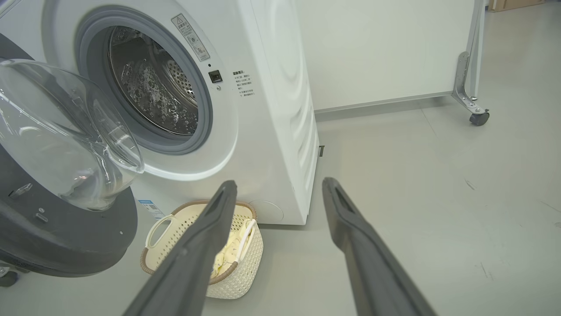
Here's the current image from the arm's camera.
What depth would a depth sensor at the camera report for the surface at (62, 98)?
34.4 centimetres

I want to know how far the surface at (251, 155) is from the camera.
49.7 centimetres

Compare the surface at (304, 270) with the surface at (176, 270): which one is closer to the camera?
the surface at (176, 270)

